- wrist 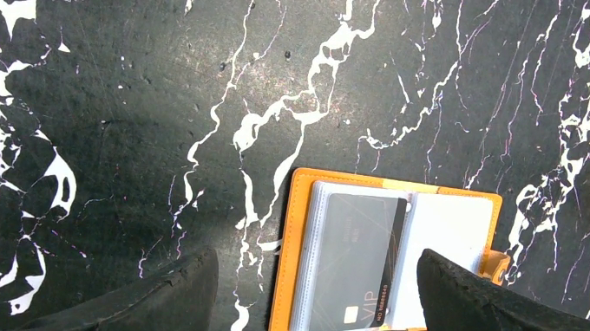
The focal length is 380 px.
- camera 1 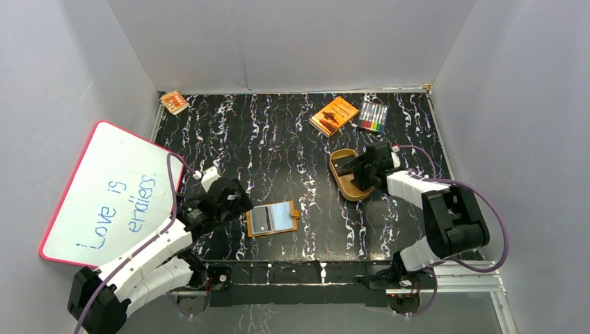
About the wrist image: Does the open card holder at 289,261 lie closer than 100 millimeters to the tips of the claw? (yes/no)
yes
